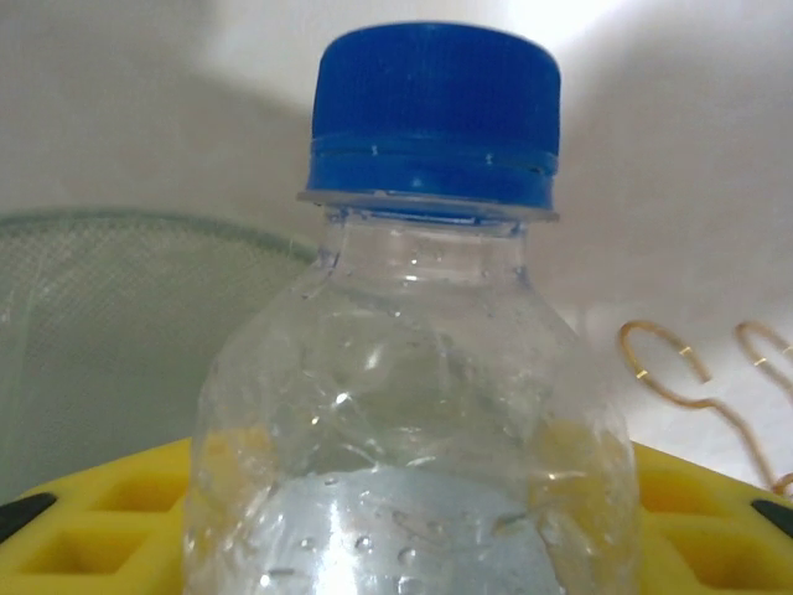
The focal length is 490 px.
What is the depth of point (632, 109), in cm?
25.6
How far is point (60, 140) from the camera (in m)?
0.274
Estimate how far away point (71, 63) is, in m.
0.243
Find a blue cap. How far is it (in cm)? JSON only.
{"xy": [430, 108], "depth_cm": 6.6}
